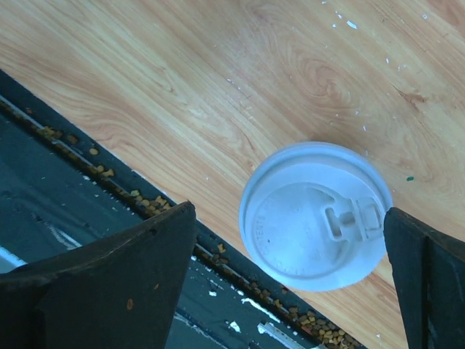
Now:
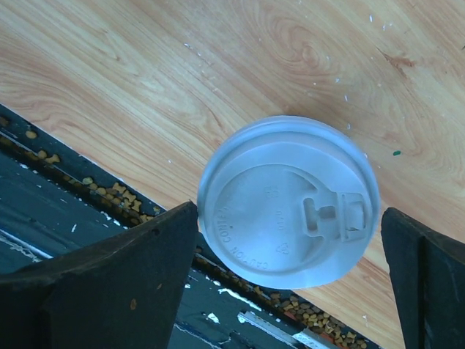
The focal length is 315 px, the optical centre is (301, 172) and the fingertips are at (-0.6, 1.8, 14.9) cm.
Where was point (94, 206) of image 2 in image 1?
[139, 215]
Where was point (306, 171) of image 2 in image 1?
[329, 187]
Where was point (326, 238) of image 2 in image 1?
[350, 241]
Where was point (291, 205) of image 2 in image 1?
[315, 215]
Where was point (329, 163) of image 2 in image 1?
[349, 179]
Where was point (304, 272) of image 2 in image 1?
[336, 274]
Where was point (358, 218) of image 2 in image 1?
[373, 218]
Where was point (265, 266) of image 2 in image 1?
[302, 272]
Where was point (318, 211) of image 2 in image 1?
[339, 218]
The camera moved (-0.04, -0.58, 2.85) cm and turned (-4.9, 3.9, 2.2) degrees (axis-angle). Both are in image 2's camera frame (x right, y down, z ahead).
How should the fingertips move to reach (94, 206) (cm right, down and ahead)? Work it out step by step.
In image 1: (139, 215)
Lens distortion: small
With the camera's turn undone = (139, 215) rotated by (4.9, -3.9, -2.2) degrees = (114, 196)
Parallax in x = 114 − 94 = 20 px
Pixels from centre = 114 − 301 = -187 px
Depth = (focal length × move right − pixels from centre × move ahead) / parallax = (315 × (-0.04) − (-187) × 2.85) / 20 = (-12.6 − (-532.95)) / 20 = 520.35 / 20 = 26.0 cm
Right of the camera = (x − centre x) × depth / focal length = (94 − 301) × 26.0 / 315 = -17.1 cm
Down from the camera = (y − centre y) × depth / focal length = (206 − 172) × 26.0 / 315 = 2.8 cm
From the fingertips = (right, down, depth) − fingertips = (-17.1, 2.8, 26.0) − (-0.6, 1.8, 14.9) = (-16.5, 1.0, 11.1) cm
Between the fingers? no
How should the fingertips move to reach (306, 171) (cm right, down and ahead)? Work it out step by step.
In image 1: (329, 187)
Lens distortion: small, but the parallax is too slight for a reliable depth
Depth ≈ 13.6 cm
Right of the camera = (x − centre x) × depth / focal length = (306 − 301) × 13.6 / 315 = 0.2 cm
Down from the camera = (y − centre y) × depth / focal length = (171 − 172) × 13.6 / 315 = 0.0 cm
From the fingertips = (right, down, depth) − fingertips = (0.2, 0.0, 13.6) − (-0.6, 1.8, 14.9) = (0.8, -1.8, -1.3) cm
Between the fingers? no
